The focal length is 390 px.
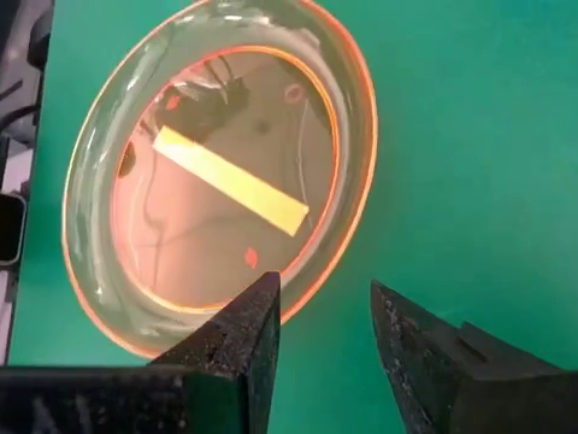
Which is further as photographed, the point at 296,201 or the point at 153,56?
the point at 153,56

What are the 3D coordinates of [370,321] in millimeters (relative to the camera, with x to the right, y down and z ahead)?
(25, 32, 119)

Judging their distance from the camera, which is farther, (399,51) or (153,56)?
(153,56)

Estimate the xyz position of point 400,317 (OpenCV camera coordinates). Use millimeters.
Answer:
(23, 21, 82)

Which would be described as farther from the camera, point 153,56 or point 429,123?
point 153,56

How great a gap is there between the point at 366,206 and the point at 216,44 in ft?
0.333

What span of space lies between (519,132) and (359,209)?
51 mm

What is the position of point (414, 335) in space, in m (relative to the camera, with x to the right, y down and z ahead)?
(0.024, 0.023, 0.075)

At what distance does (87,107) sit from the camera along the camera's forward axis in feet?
0.697

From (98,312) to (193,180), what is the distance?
0.067 metres

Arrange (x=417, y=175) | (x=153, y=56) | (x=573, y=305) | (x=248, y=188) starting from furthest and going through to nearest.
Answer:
(x=153, y=56)
(x=248, y=188)
(x=417, y=175)
(x=573, y=305)

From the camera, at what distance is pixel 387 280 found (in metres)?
0.119

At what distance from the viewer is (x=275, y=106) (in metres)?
0.153

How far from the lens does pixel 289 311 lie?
0.131 metres

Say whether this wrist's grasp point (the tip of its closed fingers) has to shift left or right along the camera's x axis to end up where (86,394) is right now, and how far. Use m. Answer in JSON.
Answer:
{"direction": "left", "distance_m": 0.028}

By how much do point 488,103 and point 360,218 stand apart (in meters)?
0.052

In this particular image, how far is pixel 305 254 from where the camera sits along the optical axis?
0.133 m

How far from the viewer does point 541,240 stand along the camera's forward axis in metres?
0.103

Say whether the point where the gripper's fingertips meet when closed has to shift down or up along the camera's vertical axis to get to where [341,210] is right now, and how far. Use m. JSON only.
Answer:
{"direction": "up", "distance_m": 0.021}

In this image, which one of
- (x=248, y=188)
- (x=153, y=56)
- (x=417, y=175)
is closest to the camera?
(x=417, y=175)

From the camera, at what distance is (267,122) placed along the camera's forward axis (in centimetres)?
15.3

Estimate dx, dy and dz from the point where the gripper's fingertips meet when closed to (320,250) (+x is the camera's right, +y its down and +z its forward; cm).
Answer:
(0.2, -0.8, 2.2)

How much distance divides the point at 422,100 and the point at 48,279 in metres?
0.194

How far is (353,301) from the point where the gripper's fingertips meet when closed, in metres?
0.019

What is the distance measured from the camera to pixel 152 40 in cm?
17.6

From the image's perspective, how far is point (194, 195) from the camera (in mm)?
163
